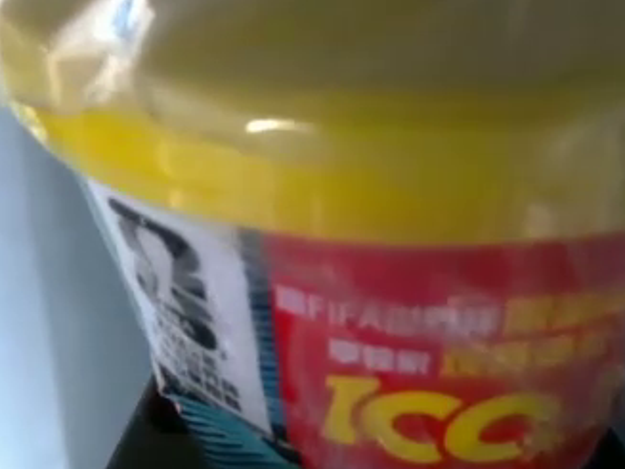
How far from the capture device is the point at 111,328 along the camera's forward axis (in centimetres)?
26.7

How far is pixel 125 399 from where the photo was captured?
0.247 metres

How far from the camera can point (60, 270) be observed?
0.285m

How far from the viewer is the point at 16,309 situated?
0.895 ft

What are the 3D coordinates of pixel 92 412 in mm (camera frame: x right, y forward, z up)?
(-88, 243, -71)

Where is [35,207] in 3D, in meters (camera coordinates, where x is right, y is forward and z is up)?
(-0.139, 0.309, 0.013)

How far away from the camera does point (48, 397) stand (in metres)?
0.247

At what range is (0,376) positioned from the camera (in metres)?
0.253

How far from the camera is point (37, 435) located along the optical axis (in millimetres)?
237

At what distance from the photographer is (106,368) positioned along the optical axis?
10.04 inches

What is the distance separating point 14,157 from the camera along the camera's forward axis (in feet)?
1.087
